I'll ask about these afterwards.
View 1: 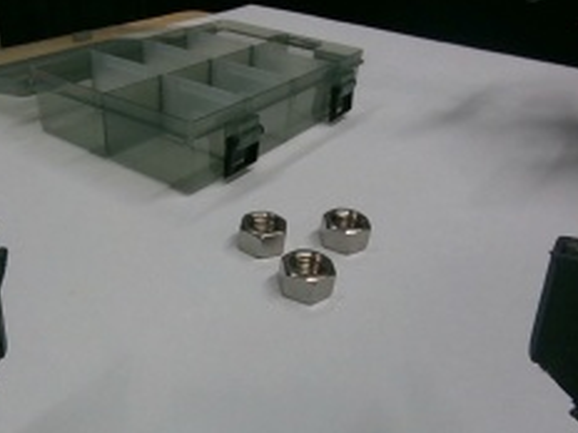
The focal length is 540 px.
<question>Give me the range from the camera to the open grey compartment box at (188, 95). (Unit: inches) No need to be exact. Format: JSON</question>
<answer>{"result_in": 12}</answer>
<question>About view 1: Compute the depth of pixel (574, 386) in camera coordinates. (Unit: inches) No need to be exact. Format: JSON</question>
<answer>{"result_in": 3}</answer>
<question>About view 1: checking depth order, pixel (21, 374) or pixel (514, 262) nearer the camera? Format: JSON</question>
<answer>{"result": "pixel (21, 374)"}</answer>
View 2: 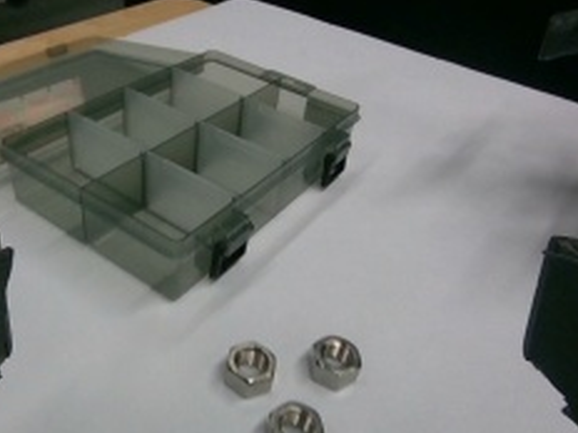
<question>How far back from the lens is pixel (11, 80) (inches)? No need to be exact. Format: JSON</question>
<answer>{"result_in": 16}</answer>
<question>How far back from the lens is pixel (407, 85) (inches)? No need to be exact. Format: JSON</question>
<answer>{"result_in": 21}</answer>
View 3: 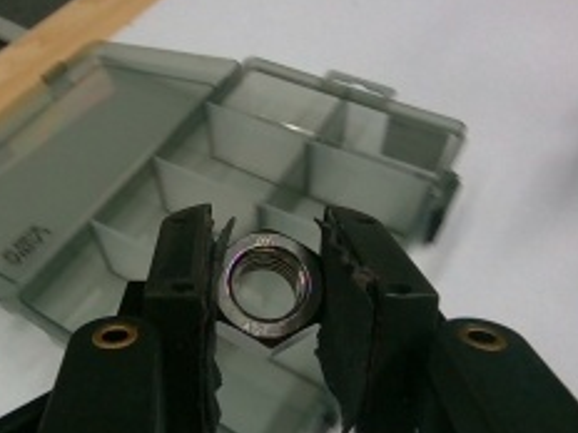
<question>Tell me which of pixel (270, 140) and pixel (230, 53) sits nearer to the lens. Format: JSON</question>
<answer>{"result": "pixel (270, 140)"}</answer>
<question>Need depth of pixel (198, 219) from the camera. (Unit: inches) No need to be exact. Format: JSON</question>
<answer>{"result_in": 4}</answer>
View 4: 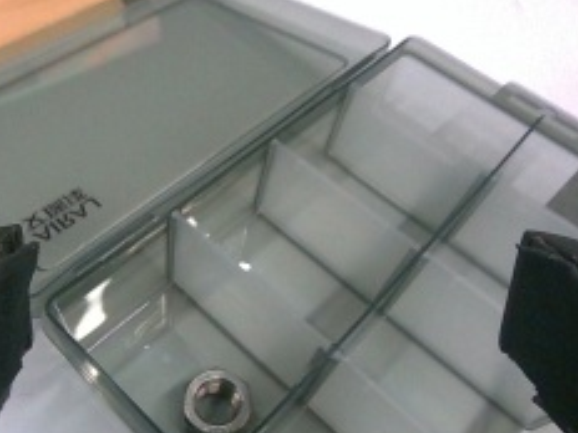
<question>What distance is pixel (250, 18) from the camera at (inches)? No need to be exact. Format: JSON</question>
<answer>{"result_in": 11}</answer>
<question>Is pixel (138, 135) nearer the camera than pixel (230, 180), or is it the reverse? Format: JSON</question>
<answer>{"result": "pixel (230, 180)"}</answer>
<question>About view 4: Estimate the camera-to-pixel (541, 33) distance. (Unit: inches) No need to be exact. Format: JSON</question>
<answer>{"result_in": 14}</answer>
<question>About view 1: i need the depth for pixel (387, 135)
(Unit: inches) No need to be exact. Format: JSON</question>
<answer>{"result_in": 15}</answer>
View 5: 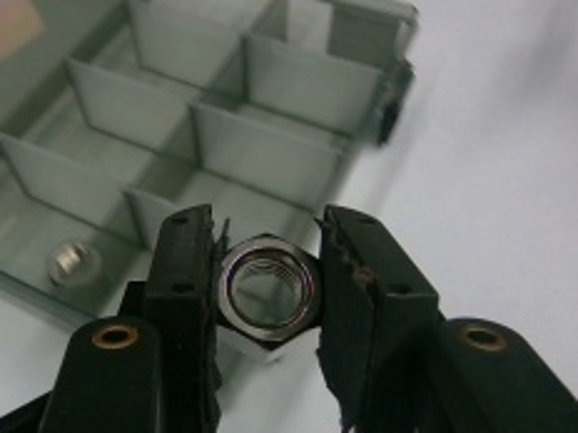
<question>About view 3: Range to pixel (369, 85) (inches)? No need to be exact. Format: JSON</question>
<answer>{"result_in": 12}</answer>
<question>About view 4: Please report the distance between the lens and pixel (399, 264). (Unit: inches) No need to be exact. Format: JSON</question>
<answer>{"result_in": 7}</answer>
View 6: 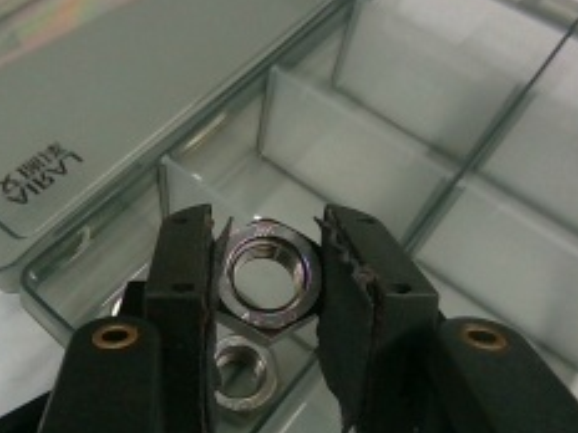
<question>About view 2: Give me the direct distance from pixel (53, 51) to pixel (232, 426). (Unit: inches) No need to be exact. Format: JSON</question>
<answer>{"result_in": 15}</answer>
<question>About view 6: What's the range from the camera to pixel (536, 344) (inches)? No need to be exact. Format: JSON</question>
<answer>{"result_in": 7}</answer>
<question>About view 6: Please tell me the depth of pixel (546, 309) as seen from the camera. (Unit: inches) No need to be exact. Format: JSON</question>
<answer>{"result_in": 6}</answer>
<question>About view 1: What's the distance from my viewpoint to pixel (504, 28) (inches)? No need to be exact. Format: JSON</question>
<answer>{"result_in": 26}</answer>
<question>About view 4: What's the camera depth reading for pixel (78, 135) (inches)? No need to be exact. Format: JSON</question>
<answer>{"result_in": 9}</answer>
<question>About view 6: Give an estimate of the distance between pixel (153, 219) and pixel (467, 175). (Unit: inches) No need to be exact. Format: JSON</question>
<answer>{"result_in": 5}</answer>
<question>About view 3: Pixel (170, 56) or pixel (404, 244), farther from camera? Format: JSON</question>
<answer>{"result": "pixel (170, 56)"}</answer>
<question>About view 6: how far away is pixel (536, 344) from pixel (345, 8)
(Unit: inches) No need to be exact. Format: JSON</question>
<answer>{"result_in": 5}</answer>
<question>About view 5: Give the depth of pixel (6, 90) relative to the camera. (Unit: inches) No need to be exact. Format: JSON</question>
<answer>{"result_in": 10}</answer>
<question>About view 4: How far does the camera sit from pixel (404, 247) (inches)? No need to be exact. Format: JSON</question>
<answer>{"result_in": 7}</answer>
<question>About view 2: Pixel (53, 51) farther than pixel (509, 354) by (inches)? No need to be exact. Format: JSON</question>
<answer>{"result_in": 7}</answer>
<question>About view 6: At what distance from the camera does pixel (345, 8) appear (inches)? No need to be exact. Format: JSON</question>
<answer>{"result_in": 8}</answer>
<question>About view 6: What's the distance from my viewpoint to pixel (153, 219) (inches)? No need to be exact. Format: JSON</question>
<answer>{"result_in": 7}</answer>
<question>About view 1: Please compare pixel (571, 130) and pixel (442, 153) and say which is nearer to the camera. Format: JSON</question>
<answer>{"result": "pixel (442, 153)"}</answer>
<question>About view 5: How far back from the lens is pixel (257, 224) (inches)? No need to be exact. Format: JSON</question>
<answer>{"result_in": 9}</answer>
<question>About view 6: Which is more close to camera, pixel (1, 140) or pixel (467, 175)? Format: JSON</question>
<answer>{"result": "pixel (1, 140)"}</answer>
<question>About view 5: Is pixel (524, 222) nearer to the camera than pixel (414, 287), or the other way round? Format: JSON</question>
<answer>{"result": "pixel (414, 287)"}</answer>
